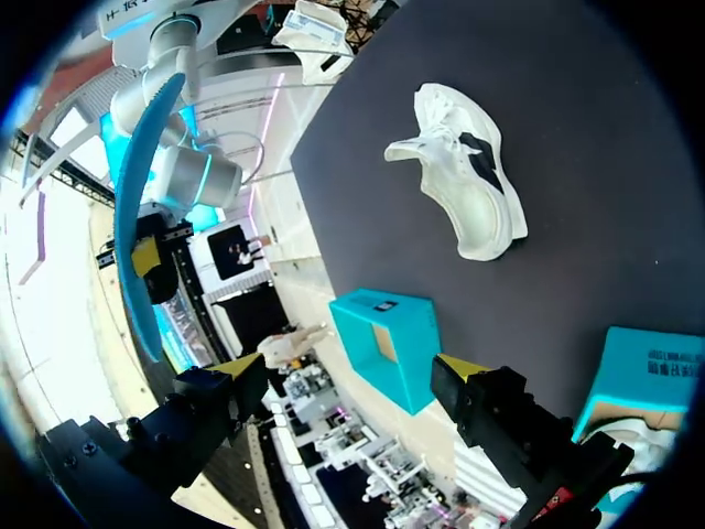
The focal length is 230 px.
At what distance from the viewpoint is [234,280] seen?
652.7 cm

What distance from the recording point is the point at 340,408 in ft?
21.329

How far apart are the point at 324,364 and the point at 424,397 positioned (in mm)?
6570

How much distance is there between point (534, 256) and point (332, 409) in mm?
7644

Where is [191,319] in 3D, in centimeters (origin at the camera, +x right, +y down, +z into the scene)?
(-439.8, 134.8, 525.6)

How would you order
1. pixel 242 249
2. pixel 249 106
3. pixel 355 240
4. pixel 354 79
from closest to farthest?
pixel 354 79
pixel 355 240
pixel 249 106
pixel 242 249

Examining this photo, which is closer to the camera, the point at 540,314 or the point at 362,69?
the point at 540,314

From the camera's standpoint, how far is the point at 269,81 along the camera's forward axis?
2276 mm

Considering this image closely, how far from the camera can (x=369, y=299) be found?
27.24 inches

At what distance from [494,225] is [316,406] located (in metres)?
7.621

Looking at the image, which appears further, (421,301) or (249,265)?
(249,265)

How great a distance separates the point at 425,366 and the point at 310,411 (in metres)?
7.245

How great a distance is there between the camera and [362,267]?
78.5 centimetres

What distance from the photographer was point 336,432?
17.807ft

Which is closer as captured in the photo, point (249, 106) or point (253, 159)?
point (249, 106)

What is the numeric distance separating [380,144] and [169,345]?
6945 mm

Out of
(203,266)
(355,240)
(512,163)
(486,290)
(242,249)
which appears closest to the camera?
(512,163)

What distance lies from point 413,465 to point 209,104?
7.479 meters

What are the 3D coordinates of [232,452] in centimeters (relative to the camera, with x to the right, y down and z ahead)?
(-356.8, 553.9, 477.8)

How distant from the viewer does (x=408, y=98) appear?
35.6cm

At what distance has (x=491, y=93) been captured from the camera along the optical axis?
22.0 cm

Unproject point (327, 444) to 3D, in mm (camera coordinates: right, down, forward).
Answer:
(-615, 4745, 5032)

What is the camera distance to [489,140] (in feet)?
0.805
